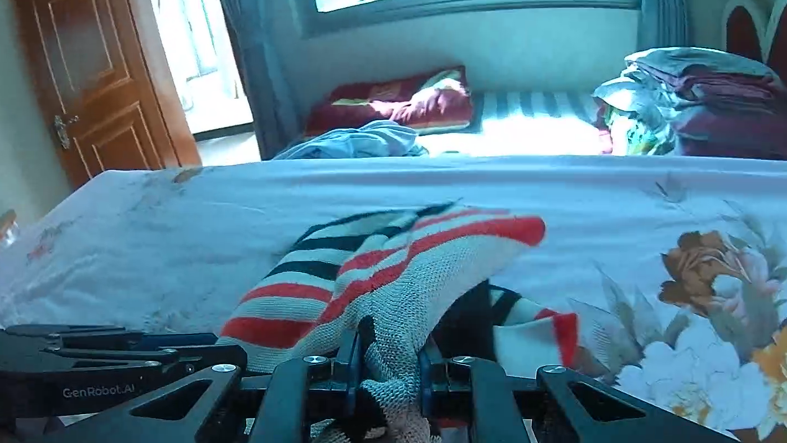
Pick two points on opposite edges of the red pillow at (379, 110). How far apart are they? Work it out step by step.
Physical size ≈ 61.7 cm
Edges: (307, 122), (469, 96)
Size in the image = √((469 - 307)² + (122 - 96)²) = 164 px
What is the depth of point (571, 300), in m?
0.31
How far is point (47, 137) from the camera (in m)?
1.68
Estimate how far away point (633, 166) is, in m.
0.44
